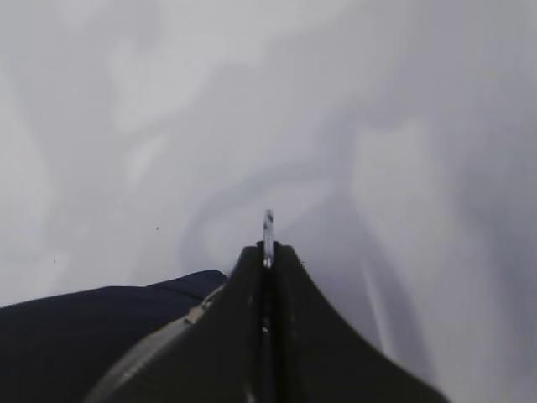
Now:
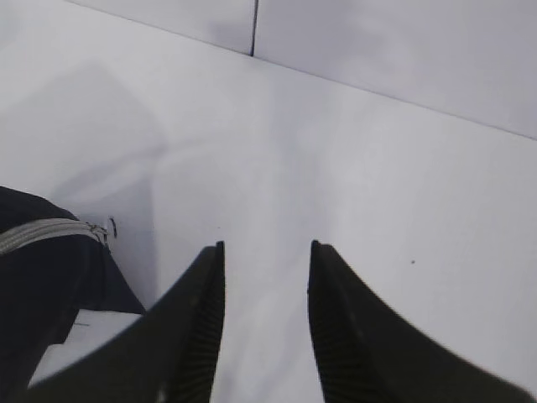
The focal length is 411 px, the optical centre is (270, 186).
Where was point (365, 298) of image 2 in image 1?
on the gripper
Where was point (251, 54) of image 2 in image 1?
out of view
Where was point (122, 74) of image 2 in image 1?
[270, 48]
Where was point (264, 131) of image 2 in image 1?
[508, 86]
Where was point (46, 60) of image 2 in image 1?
[176, 54]
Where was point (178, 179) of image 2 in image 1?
[370, 186]
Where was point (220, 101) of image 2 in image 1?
[420, 53]
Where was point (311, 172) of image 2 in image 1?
out of view
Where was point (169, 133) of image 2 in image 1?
[347, 119]
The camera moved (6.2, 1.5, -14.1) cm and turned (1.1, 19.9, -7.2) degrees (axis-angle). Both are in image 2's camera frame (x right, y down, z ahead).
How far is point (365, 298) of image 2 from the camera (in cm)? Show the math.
Same point in image 1: it moves with the camera, so can't triangulate
Depth by eye ≈ 8.8 cm
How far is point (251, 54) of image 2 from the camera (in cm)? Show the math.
Same point in image 1: out of view, so can't triangulate
Depth by eye ≈ 45.1 cm
